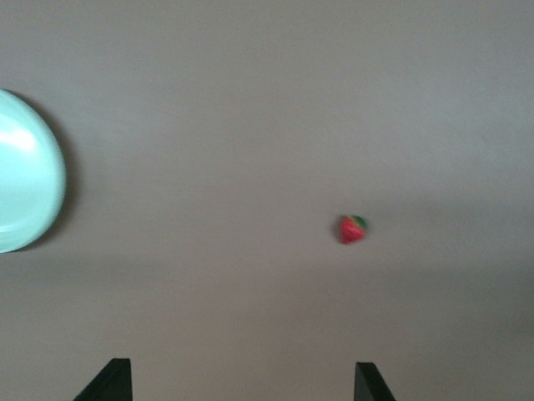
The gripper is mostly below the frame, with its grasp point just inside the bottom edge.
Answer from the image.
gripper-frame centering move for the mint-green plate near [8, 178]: left: 304 mm, then up: 109 mm
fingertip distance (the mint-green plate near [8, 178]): 441 mm
